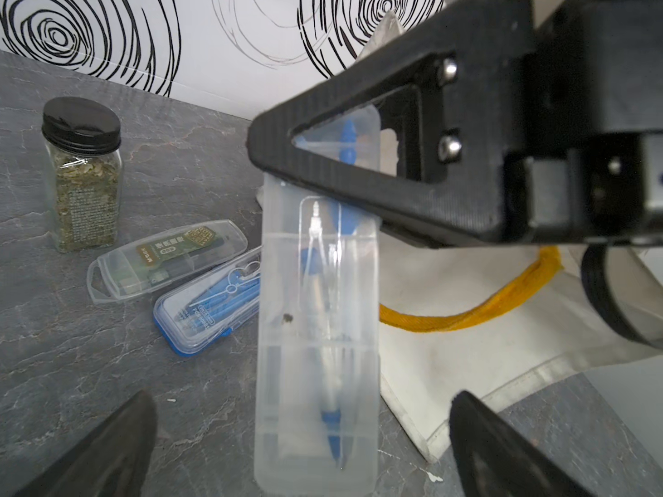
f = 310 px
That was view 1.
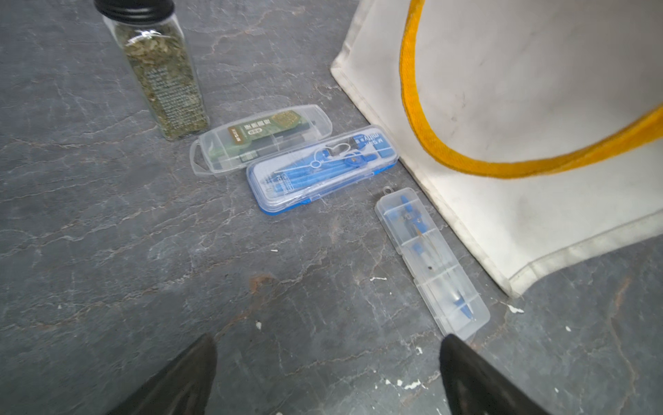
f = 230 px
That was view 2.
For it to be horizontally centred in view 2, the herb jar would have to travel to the right.
